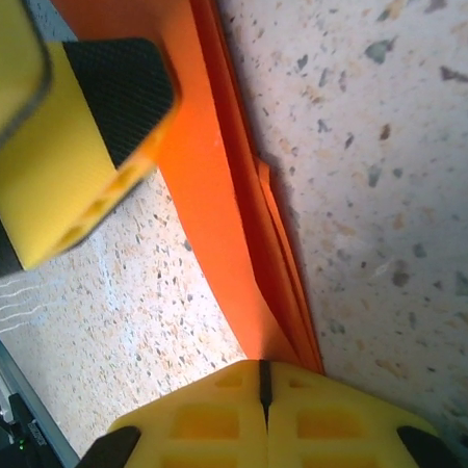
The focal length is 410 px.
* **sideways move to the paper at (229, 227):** 9 mm left
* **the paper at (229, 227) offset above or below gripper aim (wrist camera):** 32 mm up
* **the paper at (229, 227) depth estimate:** 93 mm
